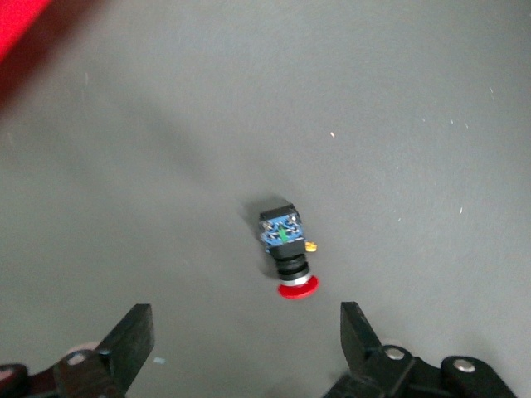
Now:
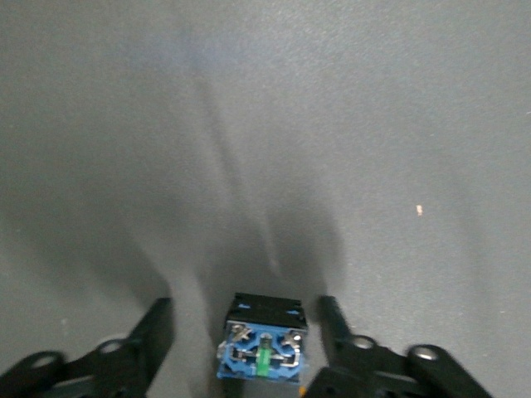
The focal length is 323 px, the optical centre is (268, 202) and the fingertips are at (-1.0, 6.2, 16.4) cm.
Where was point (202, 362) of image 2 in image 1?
[258, 253]
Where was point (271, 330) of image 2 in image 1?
[280, 219]
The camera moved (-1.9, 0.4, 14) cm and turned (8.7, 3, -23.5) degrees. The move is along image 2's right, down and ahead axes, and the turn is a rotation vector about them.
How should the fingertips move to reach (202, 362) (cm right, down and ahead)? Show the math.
In image 1: (258, 253)
Lens distortion: small
Without the rotation = (258, 253) rotated by (-8.7, -3, 23.5) degrees = (210, 292)
Parallax in y = 292 − 362 = -70 px
Pixels from centre = 292 − 202 = 90 px
Depth = (focal length × move down − pixels from centre × move ahead) ÷ parallax = (323 × 0.4 − 90 × 14) ÷ (-70) = (129.2 − 1260) ÷ (-70) = -1130.8 ÷ (-70) = 16.2 cm
Right of the camera = (x − centre x) × depth ÷ focal length = (202 − 268) × 16.2 ÷ 323 = -3.3 cm
Down from the camera = (y − centre y) × depth ÷ focal length = (362 − 202) × 16.2 ÷ 323 = 8.0 cm
From the fingertips = (right, down, depth) − fingertips = (-3.3, 8.0, 16.2) − (-1.0, 6.2, 16.4) = (-2.3, 1.8, -0.2) cm
Is that point where the fingertips would close? maybe
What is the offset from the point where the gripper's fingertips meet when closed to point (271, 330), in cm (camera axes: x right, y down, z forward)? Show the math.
In image 1: (280, 219)
Lens distortion: small
Without the rotation = (280, 219) rotated by (-8.7, -3, 23.5) degrees = (246, 268)
Parallax in y = 268 − 330 = -62 px
Pixels from centre = 268 − 202 = 66 px
Depth = (focal length × move down − pixels from centre × move ahead) ÷ parallax = (323 × 0.4 − 66 × 14) ÷ (-62) = (129.2 − 924) ÷ (-62) = -794.8 ÷ (-62) = 12.8 cm
Right of the camera = (x − centre x) × depth ÷ focal length = (271 − 268) × 12.8 ÷ 323 = 0.1 cm
Down from the camera = (y − centre y) × depth ÷ focal length = (330 − 202) × 12.8 ÷ 323 = 5.1 cm
From the fingertips = (right, down, depth) − fingertips = (0.1, 5.1, 12.8) − (-1.0, 6.2, 16.4) = (1.1, -1.1, -3.6) cm
Is that point where the fingertips would close? maybe
